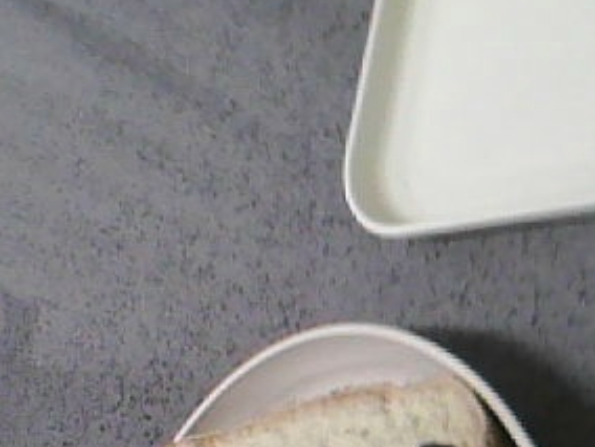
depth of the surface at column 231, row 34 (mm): 457
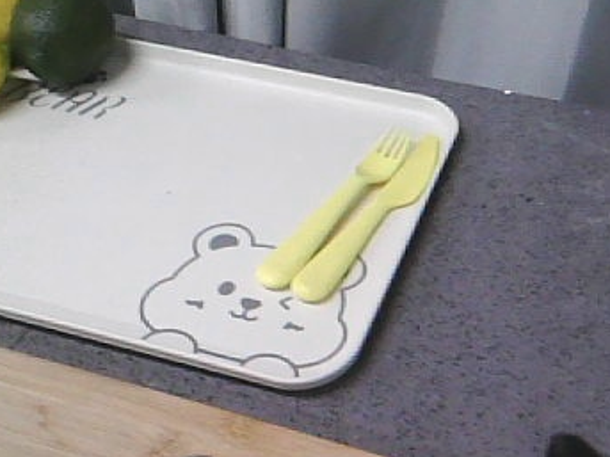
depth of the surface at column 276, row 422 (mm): 417
